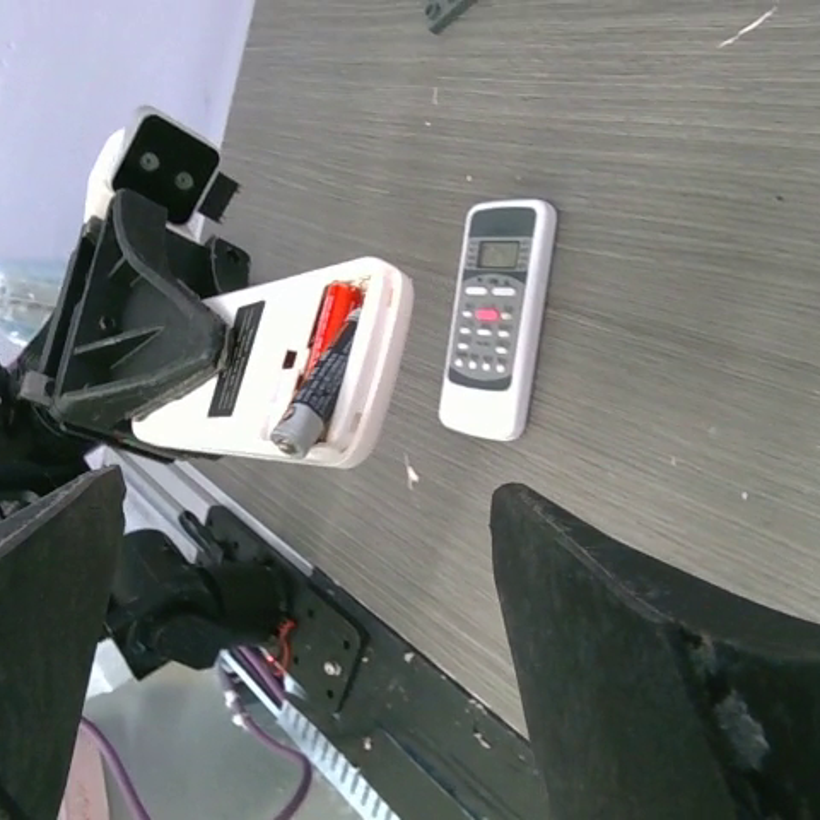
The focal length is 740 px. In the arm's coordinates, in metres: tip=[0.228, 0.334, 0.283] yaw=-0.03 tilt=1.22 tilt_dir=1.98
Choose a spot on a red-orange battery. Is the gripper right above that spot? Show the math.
Red-orange battery: pixel (342, 299)
Going straight down, the gripper lands at: (774, 506)
Gap right in the image ≈ -0.023 m
Gap up in the image ≈ 0.051 m
Image right, in the arm's axes = (cos(yaw), sin(yaw)) = (cos(-0.03), sin(-0.03)) = (1.000, -0.030)
Image up, in the arm's axes = (-sin(yaw), cos(yaw)) = (0.030, 1.000)
Move = gap right × image right + gap up × image up = -0.023 × (1.000, -0.030) + 0.051 × (0.030, 1.000) = (-0.021, 0.052) m
New position = tip + move = (0.228, 0.334) + (-0.021, 0.052) = (0.207, 0.386) m
Length of the move = √((-0.021)² + 0.052²) = 0.056 m
Lined up (within 0.02 m)? 0.056 ≥ 0.02, so no
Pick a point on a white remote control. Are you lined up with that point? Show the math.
White remote control: pixel (503, 277)
Going straight down, the gripper lands at: (774, 506)
Gap right in the image ≈ -0.121 m
Gap up in the image ≈ 0.127 m
Image right, in the arm's axes = (cos(yaw), sin(yaw)) = (cos(-0.03), sin(-0.03)) = (1.000, -0.030)
Image up, in the arm's axes = (-sin(yaw), cos(yaw)) = (0.030, 1.000)
Move = gap right × image right + gap up × image up = -0.121 × (1.000, -0.030) + 0.127 × (0.030, 1.000) = (-0.117, 0.131) m
New position = tip + move = (0.228, 0.334) + (-0.117, 0.131) = (0.111, 0.465) m
Length of the move = √((-0.117)² + 0.131²) = 0.176 m
Lined up (within 0.02 m)? 0.176 ≥ 0.02, so no
